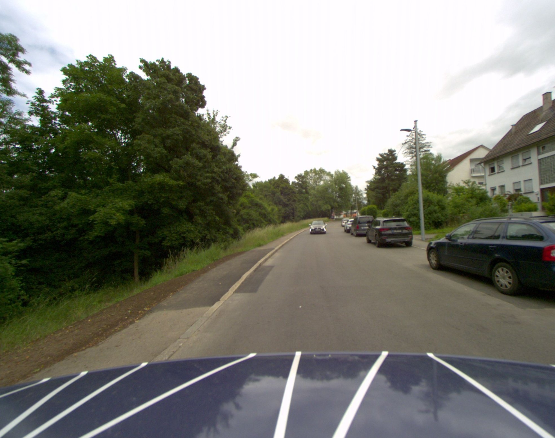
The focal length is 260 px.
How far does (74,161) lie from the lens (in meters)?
14.5

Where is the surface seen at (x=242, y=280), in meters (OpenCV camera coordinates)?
(-0.97, 1.76, 7.44)

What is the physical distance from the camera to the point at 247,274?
27.1 feet

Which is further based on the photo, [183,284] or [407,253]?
[407,253]

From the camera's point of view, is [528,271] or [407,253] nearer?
[528,271]

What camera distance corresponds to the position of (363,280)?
27.6 ft

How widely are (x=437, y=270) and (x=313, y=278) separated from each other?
3.93 m

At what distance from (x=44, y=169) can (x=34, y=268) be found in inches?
235

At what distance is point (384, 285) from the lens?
25.2ft

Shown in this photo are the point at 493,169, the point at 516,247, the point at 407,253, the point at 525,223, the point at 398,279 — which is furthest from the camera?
the point at 493,169

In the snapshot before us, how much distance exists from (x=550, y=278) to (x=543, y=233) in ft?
41.2

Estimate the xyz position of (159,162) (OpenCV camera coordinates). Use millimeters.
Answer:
(-5916, -2868, 13646)

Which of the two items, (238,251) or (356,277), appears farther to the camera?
(238,251)

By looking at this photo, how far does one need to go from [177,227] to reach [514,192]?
32.6 meters

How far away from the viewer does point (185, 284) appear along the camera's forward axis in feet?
25.3

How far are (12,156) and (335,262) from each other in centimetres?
1674

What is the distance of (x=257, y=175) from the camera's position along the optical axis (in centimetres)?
3296

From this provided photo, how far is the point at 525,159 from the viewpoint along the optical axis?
2363 centimetres

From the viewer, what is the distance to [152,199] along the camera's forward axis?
1478cm

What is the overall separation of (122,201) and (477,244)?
45.8 feet

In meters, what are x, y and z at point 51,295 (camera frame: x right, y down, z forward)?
(-10.71, 3.66, 13.17)

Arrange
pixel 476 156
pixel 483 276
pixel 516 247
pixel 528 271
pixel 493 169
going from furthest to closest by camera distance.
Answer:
pixel 476 156
pixel 493 169
pixel 483 276
pixel 516 247
pixel 528 271

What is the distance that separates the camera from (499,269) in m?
4.66
